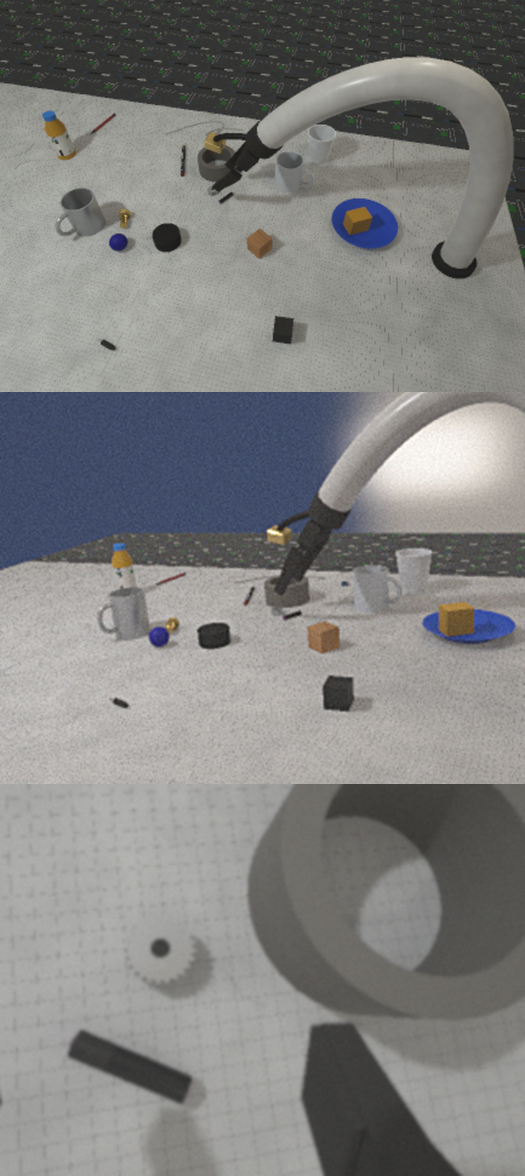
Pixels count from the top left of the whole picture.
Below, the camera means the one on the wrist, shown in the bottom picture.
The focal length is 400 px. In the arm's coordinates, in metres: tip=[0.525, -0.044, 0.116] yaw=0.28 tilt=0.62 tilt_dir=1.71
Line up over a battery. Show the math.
Battery: at (129, 1065)
Spot straight below the gripper: (154, 1038)
Offset right in the image ≈ -0.009 m
Offset up in the image ≈ -0.008 m
Image right, in the arm's axes = (cos(yaw), sin(yaw)) = (cos(0.28), sin(0.28)) = (0.961, 0.276)
Image up, in the arm's axes = (-sin(yaw), cos(yaw)) = (-0.276, 0.961)
Move = offset right * image right + offset up * image up = -0.009 * (0.961, 0.276) + (-0.008) * (-0.276, 0.961) = (-0.006, -0.010) m
Goal = tip + move = (0.525, -0.044) + (-0.006, -0.010) = (0.519, -0.054) m
Length of the move = sqrt((-0.006)^2 + (-0.010)^2) = 0.012 m
Already lined up (within 0.02 m)? 0.012 < 0.02, so yes
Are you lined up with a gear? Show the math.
Gear: at (159, 933)
Spot straight below the gripper: (154, 1038)
Offset right in the image ≈ 0.001 m
Offset up in the image ≈ 0.038 m
Image right, in the arm's axes = (cos(yaw), sin(yaw)) = (cos(0.28), sin(0.28)) = (0.961, 0.276)
Image up, in the arm's axes = (-sin(yaw), cos(yaw)) = (-0.276, 0.961)
Move = offset right * image right + offset up * image up = 0.001 * (0.961, 0.276) + 0.038 * (-0.276, 0.961) = (-0.010, 0.037) m
Goal = tip + move = (0.525, -0.044) + (-0.010, 0.037) = (0.515, -0.007) m
Length of the move = sqrt((-0.010)^2 + 0.037^2) = 0.038 m
Lined up (within 0.02 m)? 0.038 >= 0.02, so no
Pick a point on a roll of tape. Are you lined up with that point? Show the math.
Roll of tape: at (466, 852)
Spot straight below the gripper: (154, 1038)
Offset right in the image ≈ 0.124 m
Offset up in the image ≈ 0.072 m
Image right, in the arm's axes = (cos(yaw), sin(yaw)) = (cos(0.28), sin(0.28)) = (0.961, 0.276)
Image up, in the arm's axes = (-sin(yaw), cos(yaw)) = (-0.276, 0.961)
Move = offset right * image right + offset up * image up = 0.124 * (0.961, 0.276) + 0.072 * (-0.276, 0.961) = (0.099, 0.103) m
Goal = tip + move = (0.525, -0.044) + (0.099, 0.103) = (0.624, 0.059) m
Length of the move = sqrt(0.099^2 + 0.103^2) = 0.143 m
Lined up (within 0.02 m)? 0.143 >= 0.02, so no
